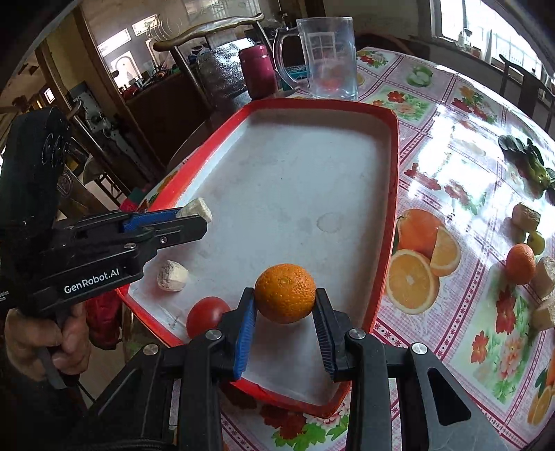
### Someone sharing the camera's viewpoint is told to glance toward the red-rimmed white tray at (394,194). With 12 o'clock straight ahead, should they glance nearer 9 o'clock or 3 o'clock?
3 o'clock

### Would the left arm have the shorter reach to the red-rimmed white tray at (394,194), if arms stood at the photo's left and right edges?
no

